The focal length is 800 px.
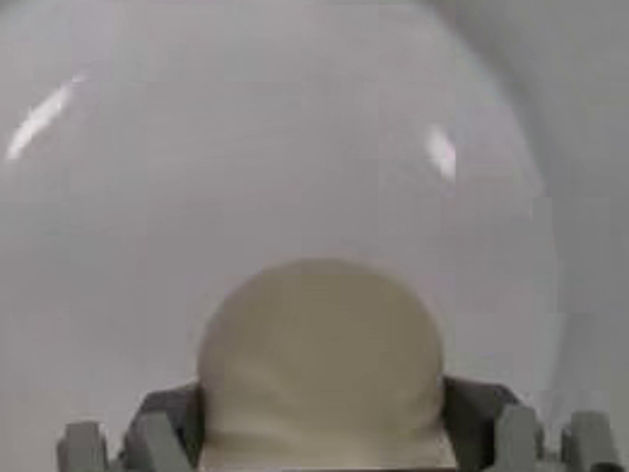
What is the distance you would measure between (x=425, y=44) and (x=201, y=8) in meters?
0.109

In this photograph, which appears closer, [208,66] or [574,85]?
[208,66]

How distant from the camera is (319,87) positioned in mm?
387

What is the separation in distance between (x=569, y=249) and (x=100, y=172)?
240mm

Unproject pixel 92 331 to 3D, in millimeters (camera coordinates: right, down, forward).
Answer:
(-101, 43, 365)

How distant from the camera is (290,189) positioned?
0.385 m

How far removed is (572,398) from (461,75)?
17.6cm

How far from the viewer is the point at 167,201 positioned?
37.4 cm

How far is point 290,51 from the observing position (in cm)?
38.4

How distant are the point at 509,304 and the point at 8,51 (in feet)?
0.857

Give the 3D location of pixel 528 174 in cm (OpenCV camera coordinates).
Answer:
(10.5, -3.0, 39.0)

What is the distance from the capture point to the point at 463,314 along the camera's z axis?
394 mm

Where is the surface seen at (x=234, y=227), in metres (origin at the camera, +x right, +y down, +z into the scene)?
(-0.038, -0.004, 0.380)

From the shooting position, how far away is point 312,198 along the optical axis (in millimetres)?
387

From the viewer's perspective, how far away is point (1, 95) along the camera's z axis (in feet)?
1.154

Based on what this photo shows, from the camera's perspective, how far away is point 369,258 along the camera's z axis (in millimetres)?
391

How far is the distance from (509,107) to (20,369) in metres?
0.260

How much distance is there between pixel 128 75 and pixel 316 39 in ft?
0.298

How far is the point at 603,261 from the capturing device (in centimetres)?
42.1

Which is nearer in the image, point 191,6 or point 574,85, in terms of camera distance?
point 191,6
